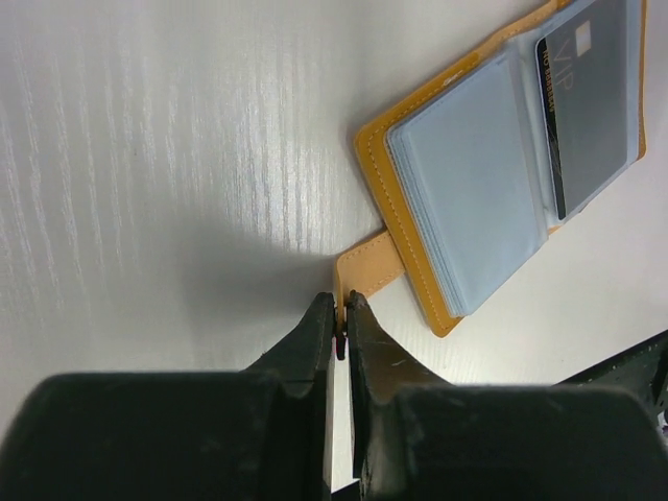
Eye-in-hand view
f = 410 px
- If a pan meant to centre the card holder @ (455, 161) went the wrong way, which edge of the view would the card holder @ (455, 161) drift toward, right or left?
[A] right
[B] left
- A
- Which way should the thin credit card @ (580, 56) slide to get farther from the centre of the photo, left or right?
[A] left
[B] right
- B
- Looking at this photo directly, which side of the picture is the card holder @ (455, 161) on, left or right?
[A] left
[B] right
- B
